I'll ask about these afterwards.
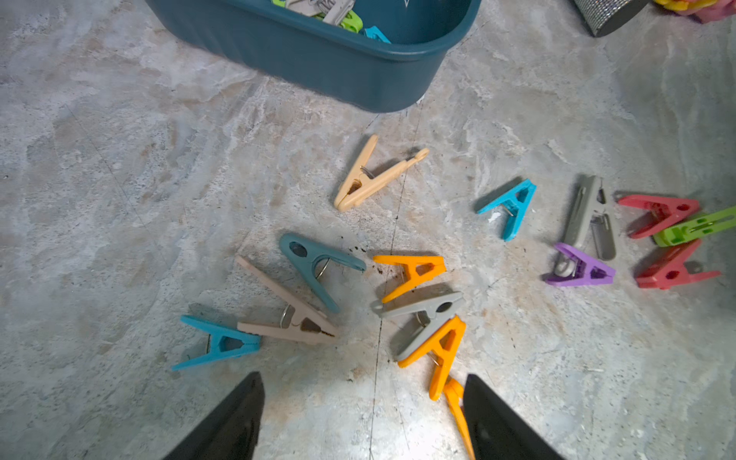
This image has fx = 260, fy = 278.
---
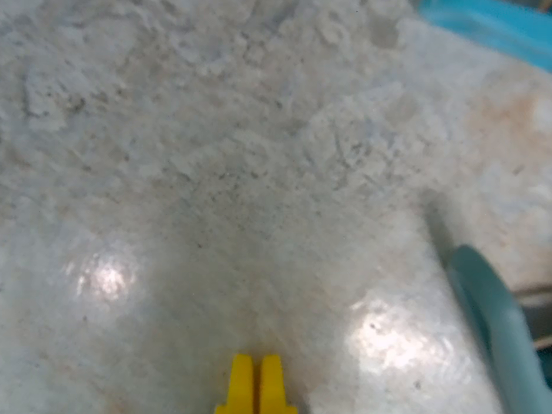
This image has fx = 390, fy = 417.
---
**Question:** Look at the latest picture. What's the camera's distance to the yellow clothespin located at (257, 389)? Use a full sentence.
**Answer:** The range from the camera to the yellow clothespin located at (257, 389) is 87mm.

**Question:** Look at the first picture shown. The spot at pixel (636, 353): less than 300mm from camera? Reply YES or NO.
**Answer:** YES.

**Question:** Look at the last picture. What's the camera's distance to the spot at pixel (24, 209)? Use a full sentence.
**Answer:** The photo places the spot at pixel (24, 209) at a depth of 74mm.

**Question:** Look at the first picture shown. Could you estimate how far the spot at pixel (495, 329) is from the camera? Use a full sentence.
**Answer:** The spot at pixel (495, 329) has a depth from the camera of 174mm.

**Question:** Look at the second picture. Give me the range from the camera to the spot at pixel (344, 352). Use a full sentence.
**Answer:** The photo places the spot at pixel (344, 352) at a depth of 88mm.

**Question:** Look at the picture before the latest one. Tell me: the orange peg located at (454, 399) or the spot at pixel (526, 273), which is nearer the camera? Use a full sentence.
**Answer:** The orange peg located at (454, 399) and the spot at pixel (526, 273) differ in depth, and the closer of them is the orange peg located at (454, 399).

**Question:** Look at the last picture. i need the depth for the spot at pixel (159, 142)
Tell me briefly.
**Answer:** The spot at pixel (159, 142) is at a depth of 73mm.

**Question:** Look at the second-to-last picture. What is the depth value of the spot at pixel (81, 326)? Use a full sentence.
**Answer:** The spot at pixel (81, 326) has a depth from the camera of 156mm.

